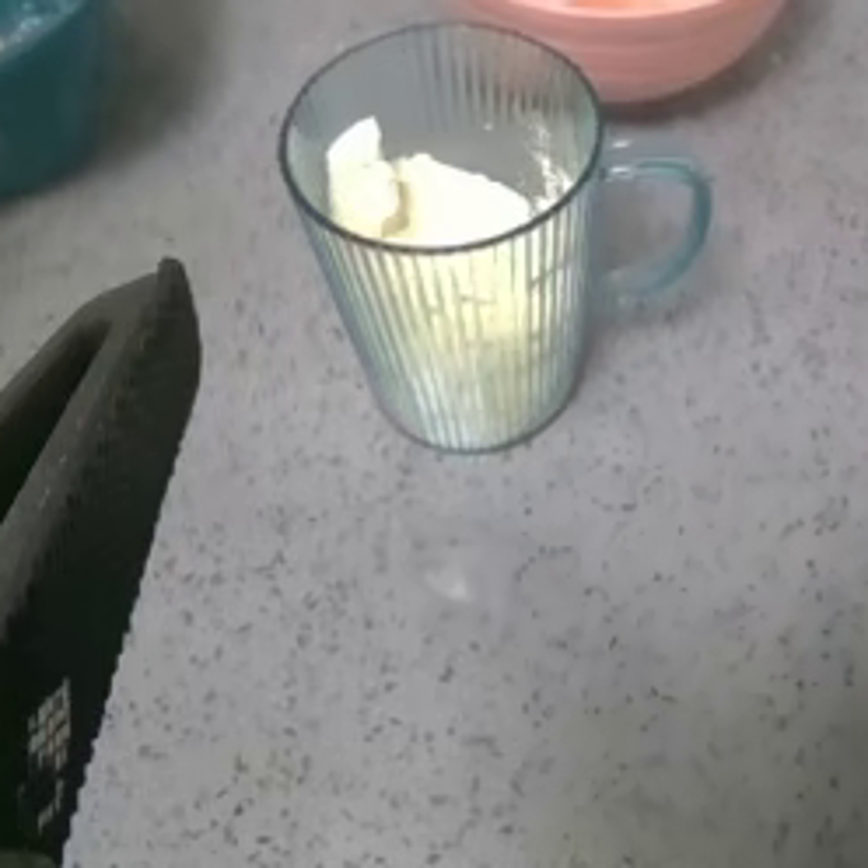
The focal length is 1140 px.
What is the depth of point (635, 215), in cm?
42.1
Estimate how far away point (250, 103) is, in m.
0.47
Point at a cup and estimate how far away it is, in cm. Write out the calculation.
Position in the image: (463, 306)
Edge pixels: (308, 82), (587, 333)
Size in the image = √((587 − 308)² + (333 − 82)²) = 375 px
True size ≈ 10.6 cm
Distance = focal length × true size ÷ size in the image = 1140 × 10.6 ÷ 375 = 32.2 cm
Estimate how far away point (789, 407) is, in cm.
37.1
